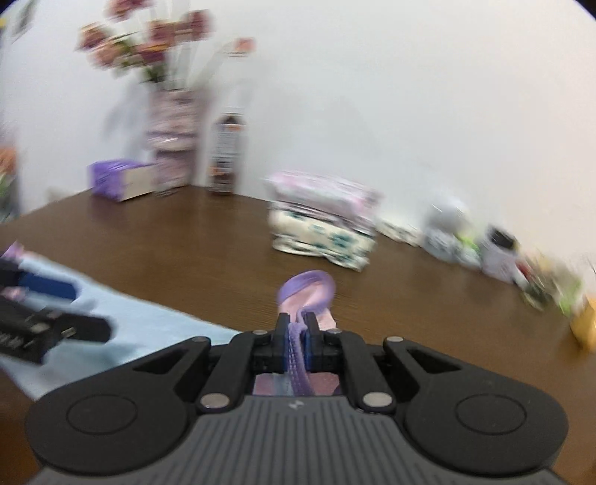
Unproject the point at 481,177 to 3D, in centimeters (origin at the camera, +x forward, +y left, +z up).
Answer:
(53.6, -43.3, 17.6)

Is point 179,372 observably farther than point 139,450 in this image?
Yes

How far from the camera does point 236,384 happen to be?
0.207 feet

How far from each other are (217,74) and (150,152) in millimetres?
247

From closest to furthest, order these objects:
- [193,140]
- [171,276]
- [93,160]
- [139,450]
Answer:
[139,450] → [171,276] → [193,140] → [93,160]

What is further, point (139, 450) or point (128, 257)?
point (128, 257)

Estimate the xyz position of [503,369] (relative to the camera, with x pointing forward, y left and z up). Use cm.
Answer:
(20.2, -20.5, -11.7)

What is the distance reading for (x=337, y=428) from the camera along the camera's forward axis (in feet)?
0.156

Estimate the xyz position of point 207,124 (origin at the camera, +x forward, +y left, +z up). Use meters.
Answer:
(0.606, 0.219, 0.311)

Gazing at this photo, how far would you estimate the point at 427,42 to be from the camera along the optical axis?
43.2 cm

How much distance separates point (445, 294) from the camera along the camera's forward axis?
1.035 feet

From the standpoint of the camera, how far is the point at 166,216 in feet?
1.469

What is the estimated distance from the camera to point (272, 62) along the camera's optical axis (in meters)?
0.526

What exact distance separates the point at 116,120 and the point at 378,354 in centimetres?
92.9

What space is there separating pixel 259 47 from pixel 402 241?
52.9cm

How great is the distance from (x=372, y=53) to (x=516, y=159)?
41.9 cm

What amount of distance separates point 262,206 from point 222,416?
19.08 inches

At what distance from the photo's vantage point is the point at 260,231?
42.2 cm

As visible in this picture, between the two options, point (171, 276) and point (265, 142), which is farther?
point (265, 142)

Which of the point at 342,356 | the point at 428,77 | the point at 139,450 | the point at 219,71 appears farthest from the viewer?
the point at 219,71

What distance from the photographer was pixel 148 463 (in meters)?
0.033

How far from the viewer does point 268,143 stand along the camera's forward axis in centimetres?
61.5

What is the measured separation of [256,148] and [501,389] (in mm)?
657
